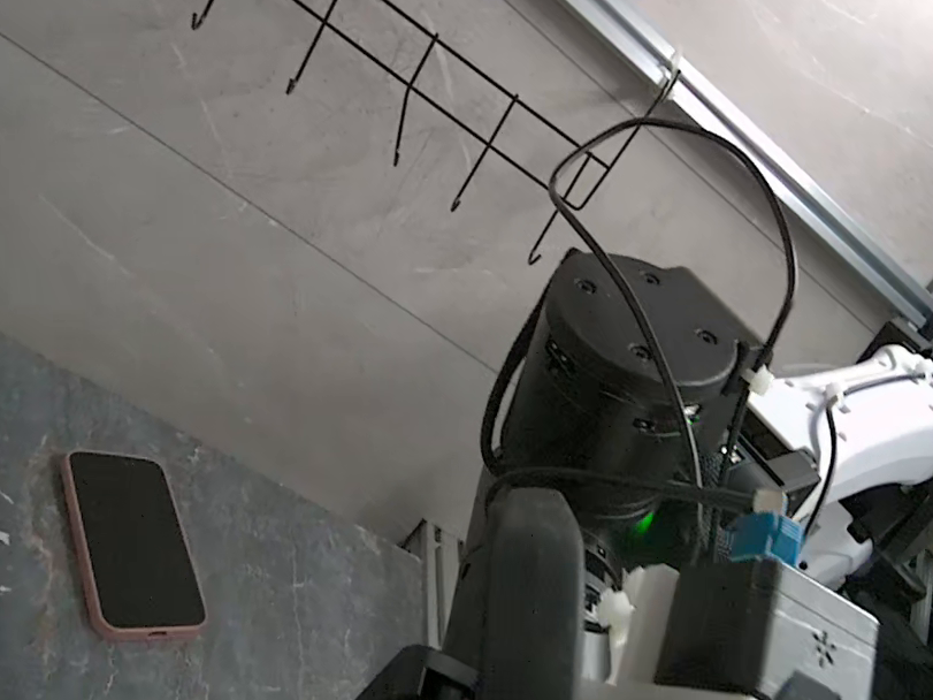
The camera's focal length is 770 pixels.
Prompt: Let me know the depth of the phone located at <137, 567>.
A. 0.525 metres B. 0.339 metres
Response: A

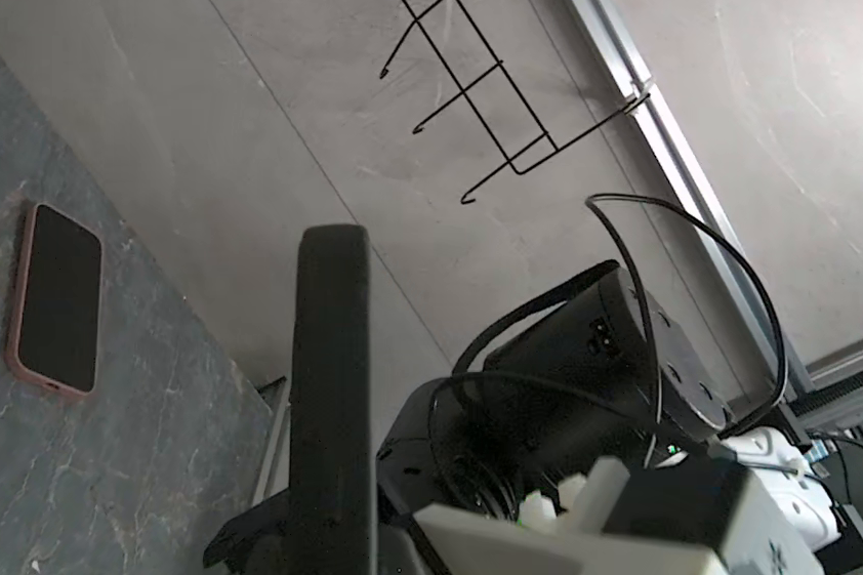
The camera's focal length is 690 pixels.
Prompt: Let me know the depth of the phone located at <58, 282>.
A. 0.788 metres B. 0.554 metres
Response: B

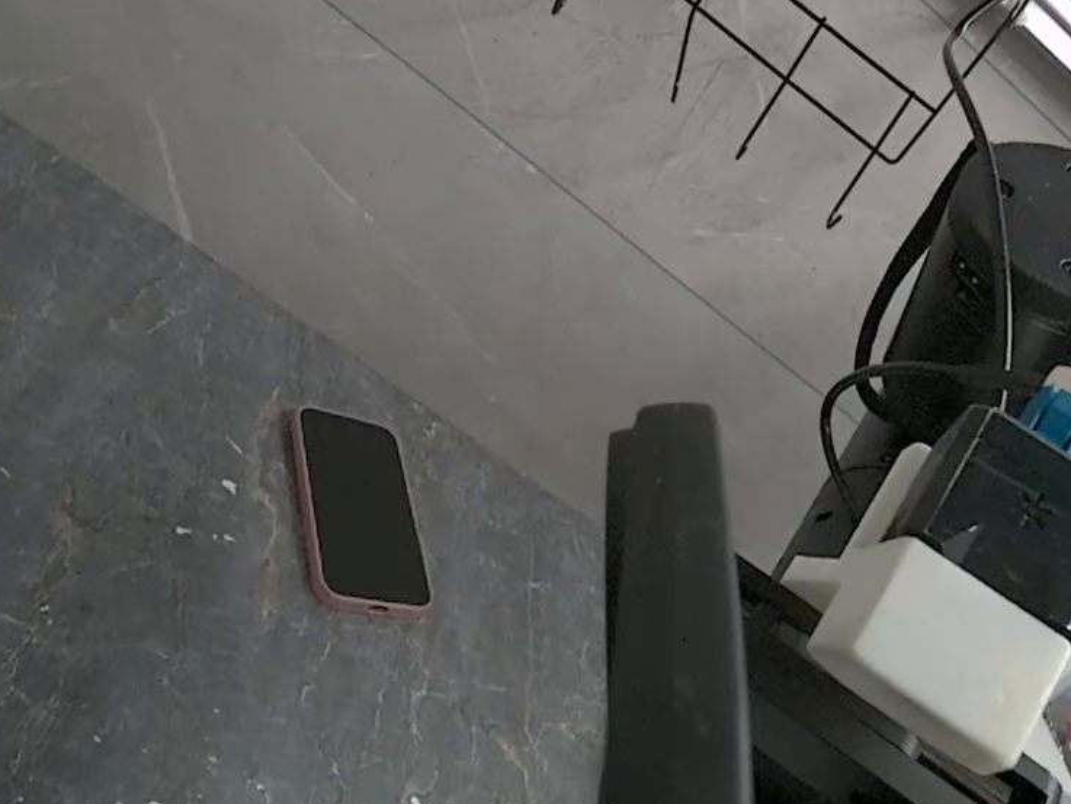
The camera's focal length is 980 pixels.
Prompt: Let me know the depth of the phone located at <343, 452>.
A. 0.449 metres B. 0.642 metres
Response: B

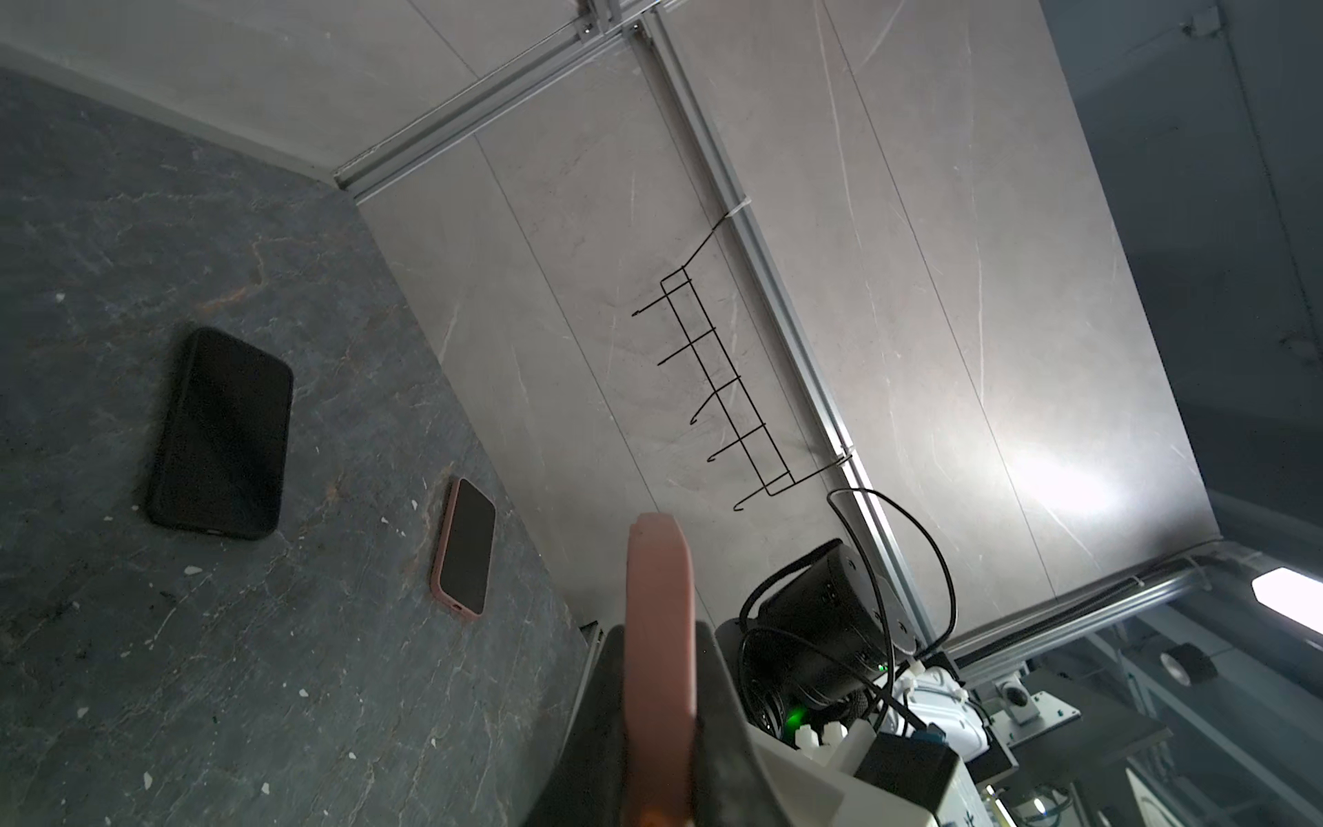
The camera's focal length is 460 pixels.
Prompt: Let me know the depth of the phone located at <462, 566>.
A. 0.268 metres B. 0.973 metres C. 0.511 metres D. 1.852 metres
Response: C

